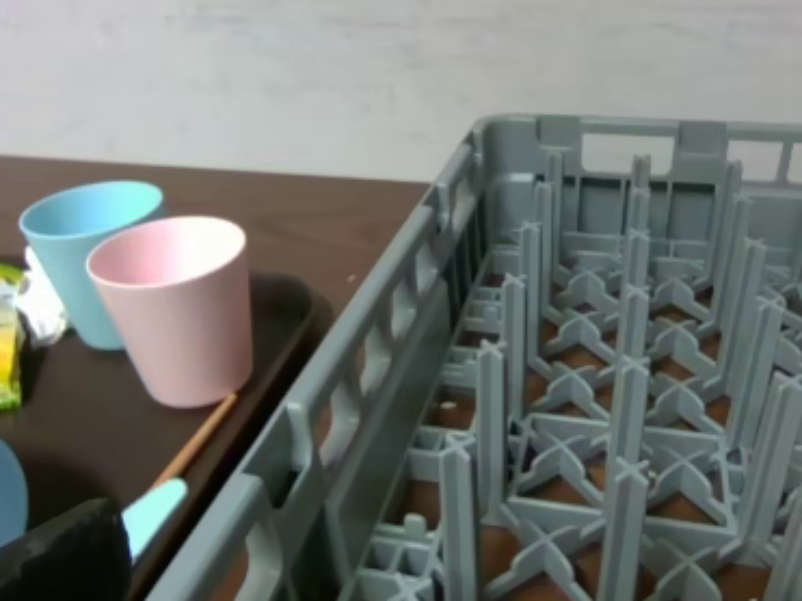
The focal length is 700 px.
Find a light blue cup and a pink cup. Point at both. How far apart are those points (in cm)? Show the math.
Light blue cup: at (87, 212), depth ≈ 42.0 cm
Pink cup: at (163, 314), depth ≈ 33.2 cm
Offset across the image ≈ 10.3 cm
Depth offset = 42.0 - 33.2 = 8.8 cm
Distance = sqrt(offset across the image^2 + depth offset^2) = sqrt(10.3^2 + 8.8^2) = 13.5 cm
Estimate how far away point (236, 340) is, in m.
0.370
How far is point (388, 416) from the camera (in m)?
0.301
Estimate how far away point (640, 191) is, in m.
0.471
